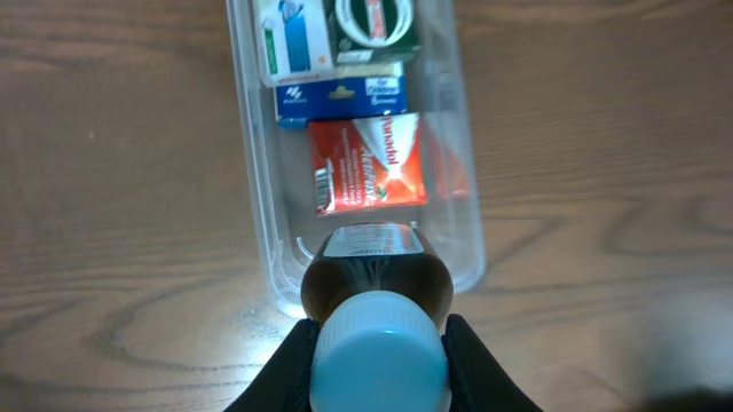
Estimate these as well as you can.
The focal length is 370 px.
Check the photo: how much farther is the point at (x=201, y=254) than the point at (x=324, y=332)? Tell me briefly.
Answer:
Around 216 millimeters deeper.
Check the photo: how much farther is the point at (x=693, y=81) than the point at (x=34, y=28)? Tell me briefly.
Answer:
Around 77 millimeters deeper.
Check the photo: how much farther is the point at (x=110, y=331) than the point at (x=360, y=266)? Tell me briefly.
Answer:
Around 180 millimeters deeper.
